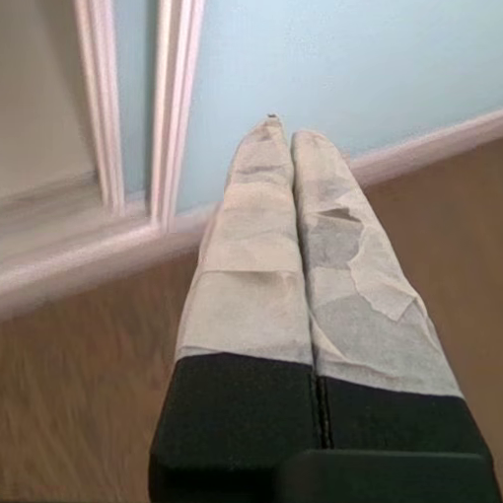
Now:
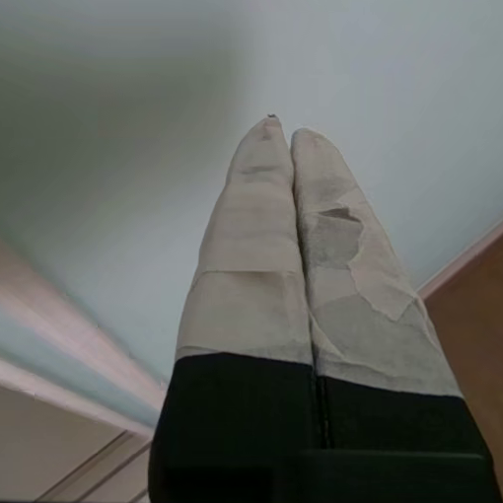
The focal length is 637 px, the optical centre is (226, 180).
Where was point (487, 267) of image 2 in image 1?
[465, 163]
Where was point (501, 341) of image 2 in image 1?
[459, 231]
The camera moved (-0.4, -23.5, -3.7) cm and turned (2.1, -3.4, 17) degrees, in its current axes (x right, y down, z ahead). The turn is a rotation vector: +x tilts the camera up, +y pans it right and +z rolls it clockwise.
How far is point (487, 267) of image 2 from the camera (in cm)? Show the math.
In image 1: (465, 163)
Lens distortion: small
Corrected for the turn = (465, 163) rotated by (-2.1, 3.4, -17) degrees = (496, 110)
Parallax in y = 110 − 267 = -157 px
Pixels from centre = 110 − 180 = -70 px
Depth = (focal length × move down − pixels from centre × move ahead) / parallax = (637 × (-23.5) − (-70) × (-3.7)) / (-157) = (-14969.5 − 259) / (-157) = -15228.5 / (-157) = 97.0 cm
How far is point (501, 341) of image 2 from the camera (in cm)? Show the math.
In image 1: (459, 231)
Lens distortion: small
Corrected for the turn = (459, 231) rotated by (-2.1, 3.4, -17) degrees = (511, 178)
Parallax in y = 178 − 341 = -163 px
Pixels from centre = 178 − 180 = -2 px
Depth = (focal length × move down − pixels from centre × move ahead) / parallax = (637 × (-23.5) − (-2) × (-3.7)) / (-163) = (-14969.5 − 7.4) / (-163) = -14976.9 / (-163) = 91.9 cm
